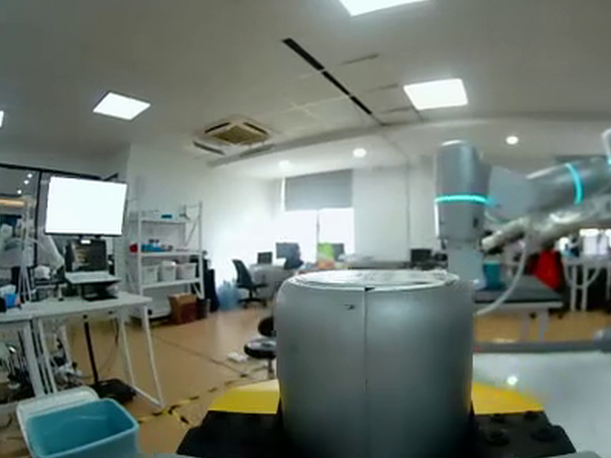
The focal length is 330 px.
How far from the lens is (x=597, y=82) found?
1.968m

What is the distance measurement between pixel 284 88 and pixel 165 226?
2866 mm

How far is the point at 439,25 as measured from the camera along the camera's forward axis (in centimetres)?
192.1

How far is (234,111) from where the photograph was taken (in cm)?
362.6

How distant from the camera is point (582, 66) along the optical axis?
6.083ft

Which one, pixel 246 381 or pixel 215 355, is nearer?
pixel 246 381

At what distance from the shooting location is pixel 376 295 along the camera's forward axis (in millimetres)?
66

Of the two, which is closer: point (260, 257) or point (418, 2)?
point (418, 2)

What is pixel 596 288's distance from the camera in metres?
2.944

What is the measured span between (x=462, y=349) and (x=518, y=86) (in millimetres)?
3538

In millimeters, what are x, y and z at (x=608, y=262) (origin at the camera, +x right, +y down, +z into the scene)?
(3446, 356, 2527)

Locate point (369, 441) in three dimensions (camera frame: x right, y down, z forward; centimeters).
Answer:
(1.2, 4.8, 6.2)

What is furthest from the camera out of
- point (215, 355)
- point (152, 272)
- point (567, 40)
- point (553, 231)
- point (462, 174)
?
point (152, 272)

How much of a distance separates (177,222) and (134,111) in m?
1.913

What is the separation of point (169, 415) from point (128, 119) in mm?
3368

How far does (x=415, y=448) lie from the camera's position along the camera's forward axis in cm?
6.0

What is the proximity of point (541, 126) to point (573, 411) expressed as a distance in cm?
407.0

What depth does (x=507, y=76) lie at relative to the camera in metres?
2.412

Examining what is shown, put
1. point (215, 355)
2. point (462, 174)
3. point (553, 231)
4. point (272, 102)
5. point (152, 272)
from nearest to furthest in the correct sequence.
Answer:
point (462, 174) → point (553, 231) → point (215, 355) → point (272, 102) → point (152, 272)

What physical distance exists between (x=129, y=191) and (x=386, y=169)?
3.998 metres

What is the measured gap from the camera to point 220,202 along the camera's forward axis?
545.2cm

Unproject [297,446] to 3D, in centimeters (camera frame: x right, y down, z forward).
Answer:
(-0.5, 5.6, 7.2)

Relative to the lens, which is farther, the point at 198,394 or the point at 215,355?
the point at 215,355
